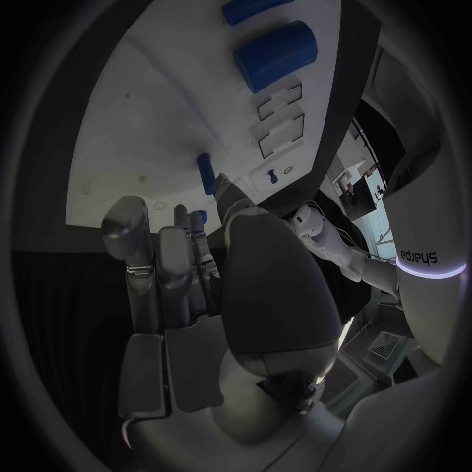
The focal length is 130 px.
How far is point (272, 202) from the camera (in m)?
0.423
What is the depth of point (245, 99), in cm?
10.9
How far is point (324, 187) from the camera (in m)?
1.258
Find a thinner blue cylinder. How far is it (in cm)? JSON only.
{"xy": [206, 174], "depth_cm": 13.5}
